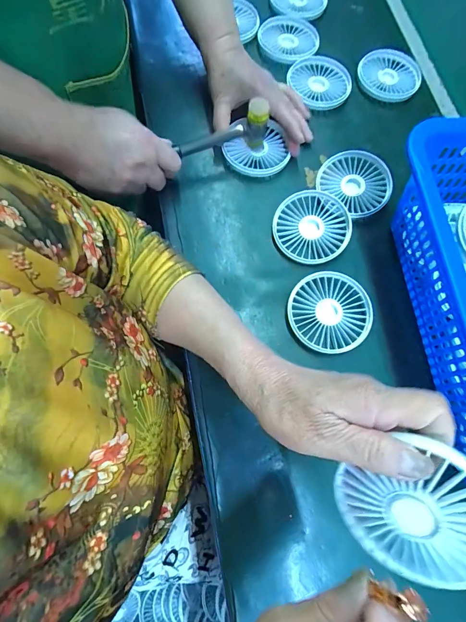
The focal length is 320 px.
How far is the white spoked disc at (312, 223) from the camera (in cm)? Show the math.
Opposite edges: (272, 227), (352, 227)
True size ≈ 9.6 cm
Size in the image = 352 − 272 = 80 px
Depth = focal length × true size / size in the image = 320 × 9.6 / 80 = 38.4 cm
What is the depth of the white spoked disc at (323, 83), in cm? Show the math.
Opposite edges: (286, 82), (352, 82)
True size ≈ 9.4 cm
Size in the image = 352 − 286 = 66 px
Depth = focal length × true size / size in the image = 320 × 9.4 / 66 = 45.6 cm
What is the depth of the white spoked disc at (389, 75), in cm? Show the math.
Opposite edges: (356, 75), (422, 75)
True size ≈ 9.6 cm
Size in the image = 422 − 356 = 66 px
Depth = focal length × true size / size in the image = 320 × 9.6 / 66 = 46.5 cm
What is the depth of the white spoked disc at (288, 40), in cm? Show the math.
Opposite edges: (257, 40), (319, 40)
True size ≈ 9.4 cm
Size in the image = 319 − 257 = 62 px
Depth = focal length × true size / size in the image = 320 × 9.4 / 62 = 48.5 cm
